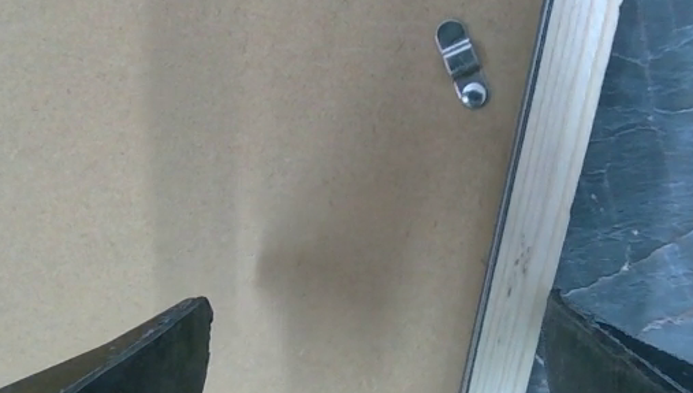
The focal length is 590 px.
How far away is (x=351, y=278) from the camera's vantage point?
177mm

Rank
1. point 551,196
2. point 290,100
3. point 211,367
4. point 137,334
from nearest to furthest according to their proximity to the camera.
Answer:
point 137,334
point 551,196
point 290,100
point 211,367

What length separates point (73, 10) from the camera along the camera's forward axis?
185 millimetres

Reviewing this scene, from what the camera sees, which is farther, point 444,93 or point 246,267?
point 246,267

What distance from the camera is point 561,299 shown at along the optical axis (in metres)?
0.13

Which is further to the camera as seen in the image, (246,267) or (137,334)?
(246,267)

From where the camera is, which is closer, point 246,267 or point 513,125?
point 513,125

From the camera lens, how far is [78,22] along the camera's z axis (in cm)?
18.5

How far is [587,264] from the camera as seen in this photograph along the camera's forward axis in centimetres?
16.1

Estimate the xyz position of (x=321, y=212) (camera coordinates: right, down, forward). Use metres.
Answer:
(-0.007, 0.005, 0.175)

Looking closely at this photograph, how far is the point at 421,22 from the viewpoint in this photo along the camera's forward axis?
16.3cm

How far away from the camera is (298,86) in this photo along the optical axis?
17.1 cm

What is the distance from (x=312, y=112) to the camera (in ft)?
0.56

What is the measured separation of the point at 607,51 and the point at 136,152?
13.7cm

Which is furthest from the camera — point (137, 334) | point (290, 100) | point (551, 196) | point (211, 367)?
point (211, 367)

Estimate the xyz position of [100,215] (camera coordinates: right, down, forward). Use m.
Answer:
(-0.079, 0.006, 0.194)

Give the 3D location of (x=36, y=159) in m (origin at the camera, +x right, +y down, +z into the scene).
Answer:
(-0.100, -0.012, 0.197)

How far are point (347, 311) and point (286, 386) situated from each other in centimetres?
3.4

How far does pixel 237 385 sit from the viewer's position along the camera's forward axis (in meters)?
0.19

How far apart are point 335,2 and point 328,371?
4.31 inches

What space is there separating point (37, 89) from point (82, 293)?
0.219ft

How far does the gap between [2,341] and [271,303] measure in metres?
0.10

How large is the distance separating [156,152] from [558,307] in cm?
12.5
